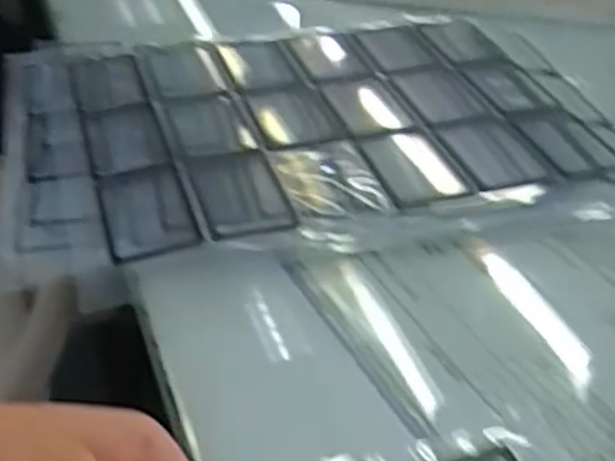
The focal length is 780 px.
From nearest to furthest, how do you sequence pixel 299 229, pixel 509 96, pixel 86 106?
pixel 299 229 → pixel 86 106 → pixel 509 96

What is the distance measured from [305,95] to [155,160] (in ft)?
0.36

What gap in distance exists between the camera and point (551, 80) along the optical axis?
49.8 cm

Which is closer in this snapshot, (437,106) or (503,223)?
(503,223)

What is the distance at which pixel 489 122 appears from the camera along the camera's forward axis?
443mm

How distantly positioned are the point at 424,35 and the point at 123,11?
0.28m

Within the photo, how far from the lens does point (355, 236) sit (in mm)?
376

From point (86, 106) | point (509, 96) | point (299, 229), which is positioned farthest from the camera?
point (509, 96)

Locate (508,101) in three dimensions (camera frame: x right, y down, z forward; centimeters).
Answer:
(12.4, -8.0, 48.9)

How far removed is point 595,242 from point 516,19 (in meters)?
0.26

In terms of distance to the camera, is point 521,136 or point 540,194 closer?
point 540,194

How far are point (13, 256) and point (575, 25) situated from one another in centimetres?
44.2

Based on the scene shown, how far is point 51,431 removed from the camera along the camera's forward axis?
0.822 feet

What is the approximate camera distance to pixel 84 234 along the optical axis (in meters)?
0.37

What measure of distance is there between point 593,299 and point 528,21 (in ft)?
0.99

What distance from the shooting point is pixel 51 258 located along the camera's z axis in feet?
1.18

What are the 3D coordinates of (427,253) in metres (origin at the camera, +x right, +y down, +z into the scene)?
(0.056, 0.011, 0.370)

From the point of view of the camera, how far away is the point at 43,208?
0.38m

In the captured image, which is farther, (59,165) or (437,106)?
(437,106)

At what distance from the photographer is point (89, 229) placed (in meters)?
0.37

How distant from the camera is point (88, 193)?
0.39 meters

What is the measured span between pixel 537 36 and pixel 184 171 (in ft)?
1.10

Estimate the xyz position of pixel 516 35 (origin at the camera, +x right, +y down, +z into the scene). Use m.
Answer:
(0.157, -0.147, 0.595)
